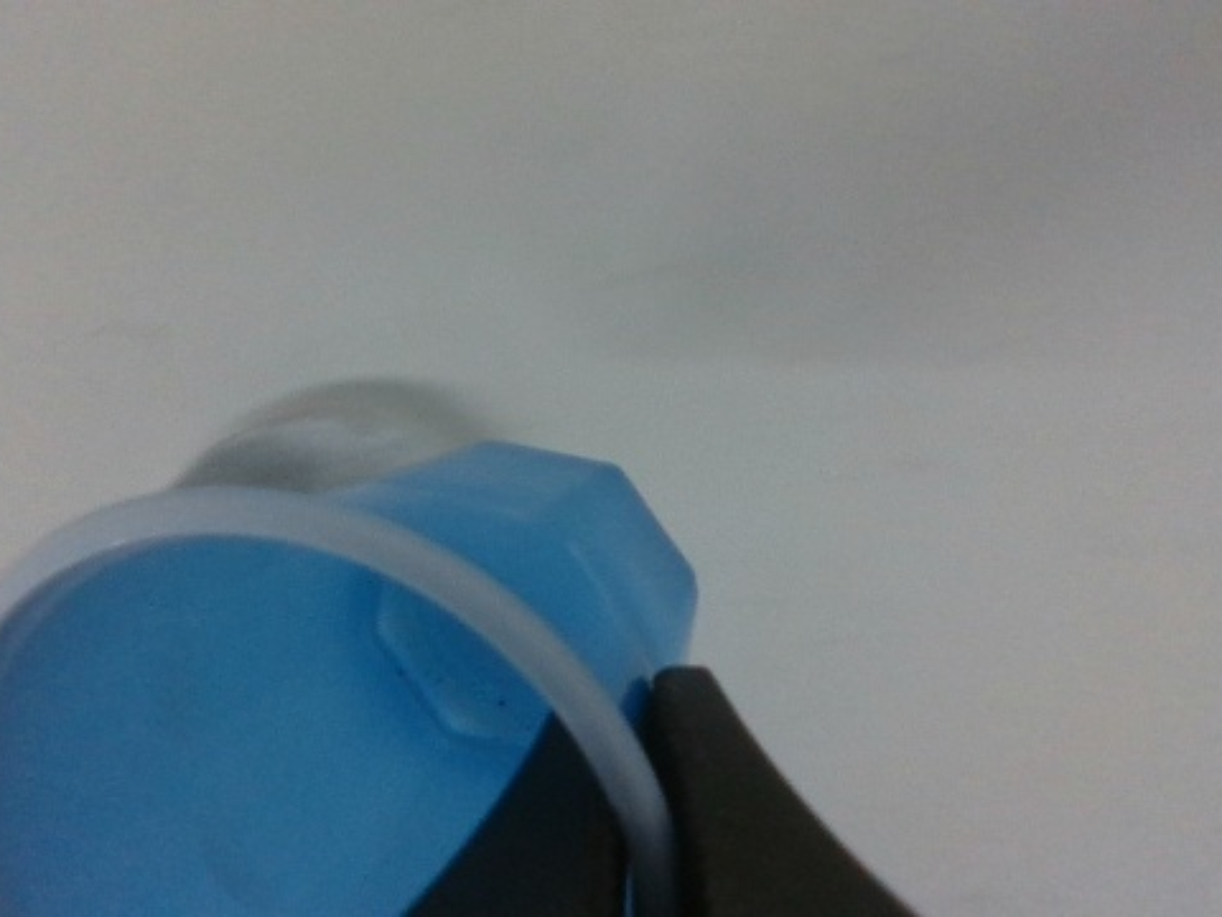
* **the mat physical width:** 0.02 m
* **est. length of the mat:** 0.06 m
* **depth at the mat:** 0.24 m
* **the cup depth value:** 0.18 m
